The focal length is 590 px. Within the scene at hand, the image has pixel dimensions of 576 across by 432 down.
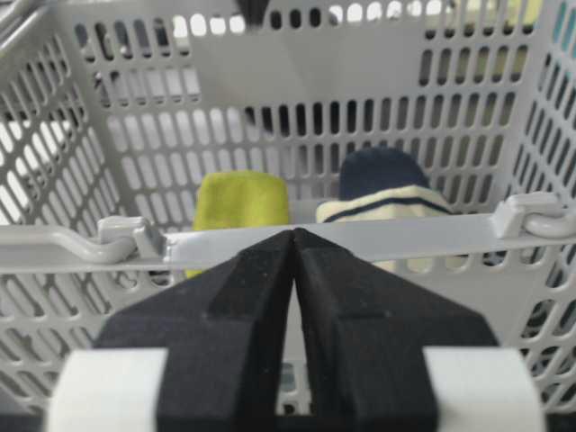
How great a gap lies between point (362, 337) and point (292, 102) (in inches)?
15.59

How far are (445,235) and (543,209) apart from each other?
0.033 meters

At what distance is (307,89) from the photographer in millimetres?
453

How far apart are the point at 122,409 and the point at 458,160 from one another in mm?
483

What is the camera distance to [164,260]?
0.653ft

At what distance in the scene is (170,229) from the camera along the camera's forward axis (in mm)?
523

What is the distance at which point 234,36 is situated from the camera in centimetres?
42.1

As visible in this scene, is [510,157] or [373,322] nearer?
[373,322]

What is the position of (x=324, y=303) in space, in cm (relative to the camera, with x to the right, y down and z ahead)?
(0.6, 1.3, 9.5)

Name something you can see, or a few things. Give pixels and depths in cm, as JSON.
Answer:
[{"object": "side wall", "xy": [360, 238], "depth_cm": 20.4}]

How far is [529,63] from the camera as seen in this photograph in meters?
0.441

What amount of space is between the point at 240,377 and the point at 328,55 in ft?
1.270

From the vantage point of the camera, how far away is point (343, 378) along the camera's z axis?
7.9 cm

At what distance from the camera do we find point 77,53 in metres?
0.411

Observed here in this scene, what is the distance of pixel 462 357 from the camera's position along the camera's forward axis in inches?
3.00

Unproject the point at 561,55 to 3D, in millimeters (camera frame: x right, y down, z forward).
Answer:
(194, -118, 409)

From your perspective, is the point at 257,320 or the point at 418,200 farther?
the point at 418,200

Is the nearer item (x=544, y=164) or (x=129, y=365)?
(x=129, y=365)
